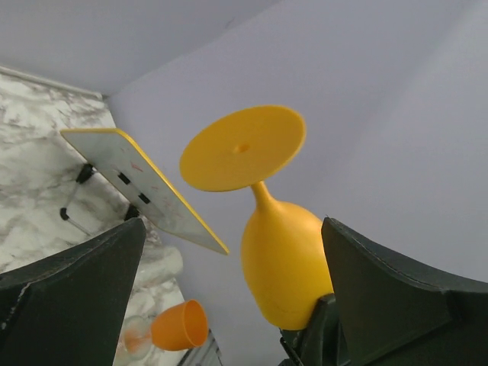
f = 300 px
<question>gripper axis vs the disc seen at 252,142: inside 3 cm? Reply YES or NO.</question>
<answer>YES</answer>
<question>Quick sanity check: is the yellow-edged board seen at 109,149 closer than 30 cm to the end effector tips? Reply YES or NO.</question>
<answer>NO</answer>
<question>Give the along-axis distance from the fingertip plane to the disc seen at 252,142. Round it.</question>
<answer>4 cm</answer>
